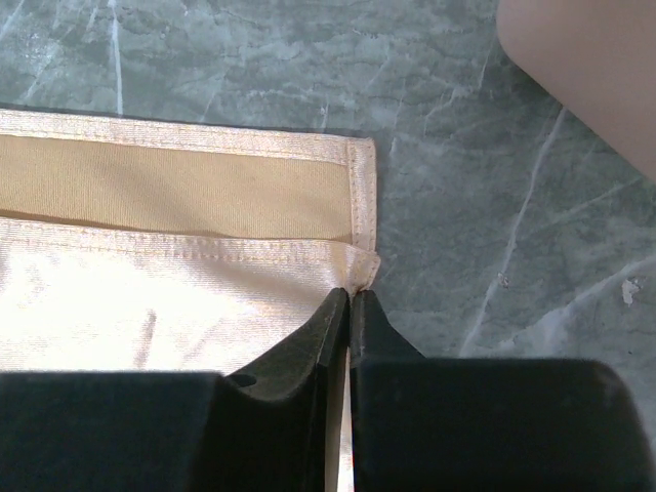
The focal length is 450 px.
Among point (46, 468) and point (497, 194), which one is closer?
point (46, 468)

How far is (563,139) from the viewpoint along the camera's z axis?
148 mm

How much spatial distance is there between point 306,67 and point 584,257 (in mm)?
118

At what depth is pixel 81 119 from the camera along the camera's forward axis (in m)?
0.150

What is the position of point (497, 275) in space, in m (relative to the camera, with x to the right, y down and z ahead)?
(0.061, 0.010, 0.154)

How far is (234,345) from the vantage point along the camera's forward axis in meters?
0.159

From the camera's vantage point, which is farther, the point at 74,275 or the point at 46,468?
the point at 74,275

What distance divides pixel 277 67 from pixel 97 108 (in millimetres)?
59

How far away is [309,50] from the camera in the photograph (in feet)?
0.480

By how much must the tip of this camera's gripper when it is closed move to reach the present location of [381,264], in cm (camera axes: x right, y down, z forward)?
(1.0, -1.1, 0.4)

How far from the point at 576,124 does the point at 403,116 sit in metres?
0.062

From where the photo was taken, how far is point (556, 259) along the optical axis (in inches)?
6.01

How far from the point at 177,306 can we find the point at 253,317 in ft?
0.085

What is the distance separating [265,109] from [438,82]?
0.191 ft

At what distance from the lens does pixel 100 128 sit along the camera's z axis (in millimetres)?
150

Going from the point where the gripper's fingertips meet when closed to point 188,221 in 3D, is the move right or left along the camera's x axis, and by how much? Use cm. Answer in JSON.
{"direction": "left", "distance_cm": 5.5}

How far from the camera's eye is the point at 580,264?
153 mm

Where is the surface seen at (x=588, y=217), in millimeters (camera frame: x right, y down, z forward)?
(94, -10, 151)

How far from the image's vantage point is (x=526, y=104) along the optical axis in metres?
0.147

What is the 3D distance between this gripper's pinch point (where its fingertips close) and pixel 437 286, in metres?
0.030

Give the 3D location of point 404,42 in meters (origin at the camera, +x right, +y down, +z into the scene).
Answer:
(0.026, -0.068, 0.146)

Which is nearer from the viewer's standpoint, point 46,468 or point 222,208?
point 46,468

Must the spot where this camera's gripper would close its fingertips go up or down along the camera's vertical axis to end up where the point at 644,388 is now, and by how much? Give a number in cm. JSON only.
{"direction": "down", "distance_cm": 3.7}

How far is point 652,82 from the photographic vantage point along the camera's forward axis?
0.388ft

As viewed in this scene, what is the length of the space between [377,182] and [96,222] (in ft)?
0.309
